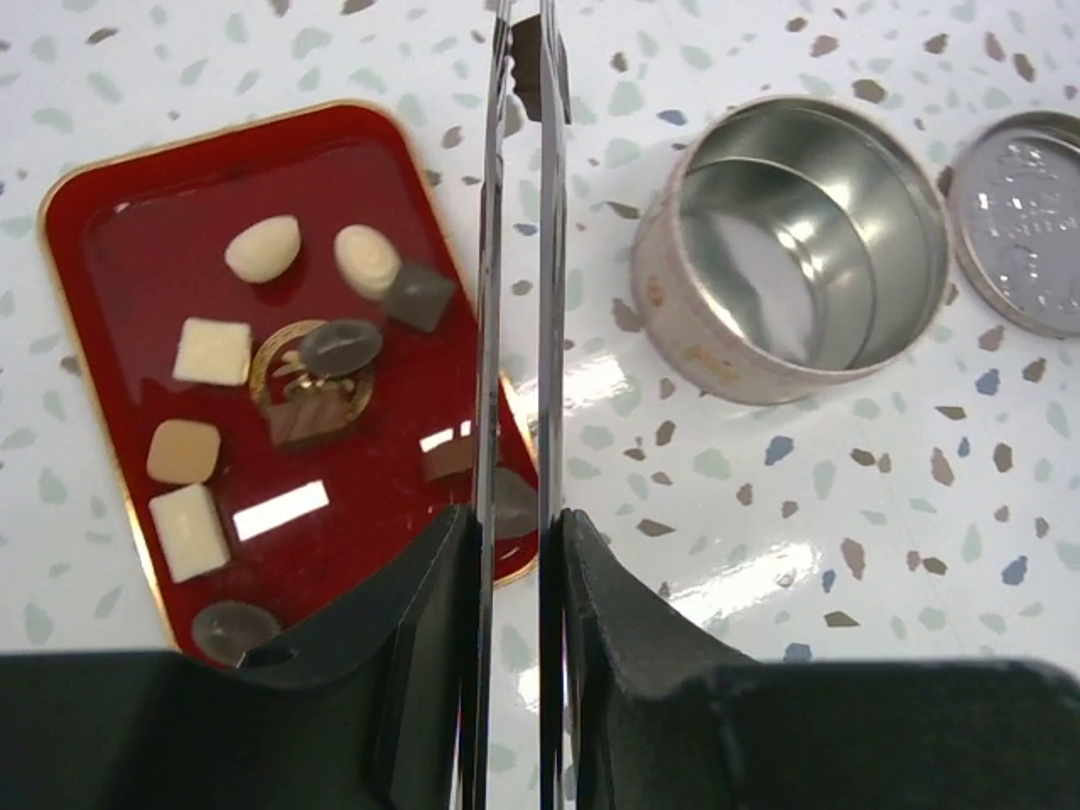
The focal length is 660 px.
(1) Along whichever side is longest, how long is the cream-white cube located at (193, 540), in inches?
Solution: 1.4 inches
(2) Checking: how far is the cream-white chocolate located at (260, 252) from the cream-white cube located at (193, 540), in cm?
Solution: 12.9 centimeters
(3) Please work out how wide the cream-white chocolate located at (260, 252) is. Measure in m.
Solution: 0.024 meters
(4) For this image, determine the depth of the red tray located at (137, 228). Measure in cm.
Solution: 30.6 centimeters
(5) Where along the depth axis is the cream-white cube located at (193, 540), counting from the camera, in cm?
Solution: 27.0 centimeters
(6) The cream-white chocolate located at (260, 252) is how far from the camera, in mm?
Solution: 295 millimeters
